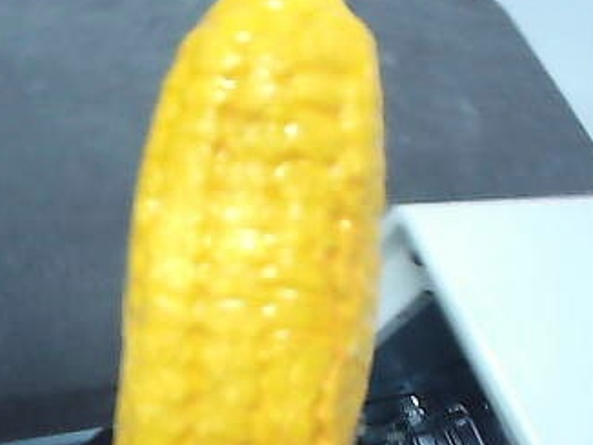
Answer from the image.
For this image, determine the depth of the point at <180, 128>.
9.7 cm
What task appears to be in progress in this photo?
The task appears to involve handling or moving an ear of corn, although the exact goal is not clear.
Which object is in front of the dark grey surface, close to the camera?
An ear of corn is in front of the dark grey surface.
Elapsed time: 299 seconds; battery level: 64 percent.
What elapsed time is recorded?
299 seconds
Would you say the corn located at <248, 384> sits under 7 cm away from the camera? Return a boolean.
false
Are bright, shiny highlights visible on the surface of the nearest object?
Yes, bright highlights are visible on its surface.
